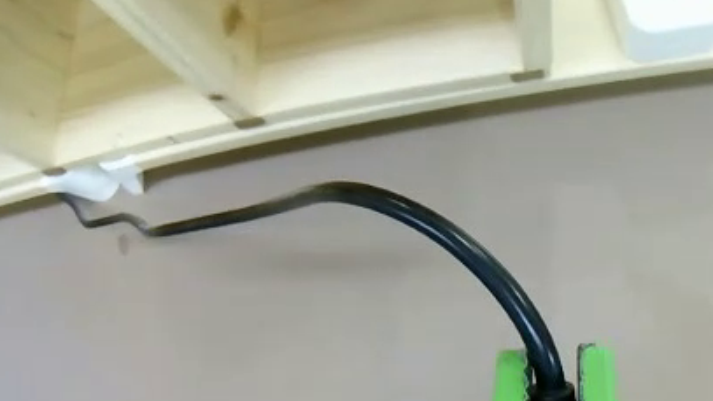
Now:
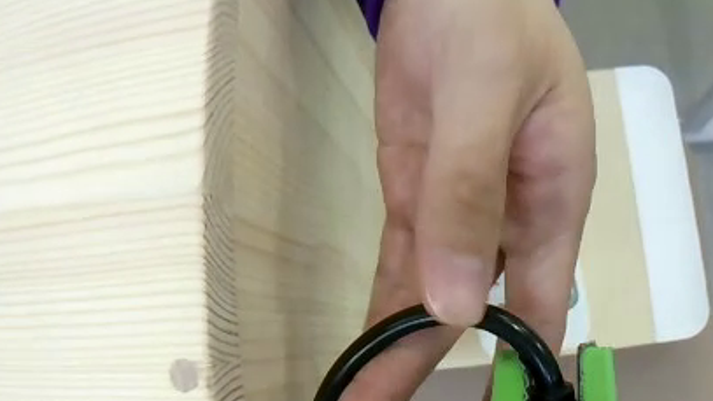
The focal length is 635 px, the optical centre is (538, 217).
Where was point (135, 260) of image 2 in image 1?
out of view
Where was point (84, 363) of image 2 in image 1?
out of view
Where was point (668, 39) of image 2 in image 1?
out of view
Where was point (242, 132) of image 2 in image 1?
out of view
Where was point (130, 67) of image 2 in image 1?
out of view
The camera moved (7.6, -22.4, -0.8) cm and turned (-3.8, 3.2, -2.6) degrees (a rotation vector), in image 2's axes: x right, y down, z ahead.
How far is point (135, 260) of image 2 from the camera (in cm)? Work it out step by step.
Same point in image 1: out of view, so can't triangulate
Depth by eye ≈ 13.4 cm
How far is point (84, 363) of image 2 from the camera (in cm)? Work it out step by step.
Same point in image 1: out of view, so can't triangulate
Depth by eye ≈ 12.9 cm
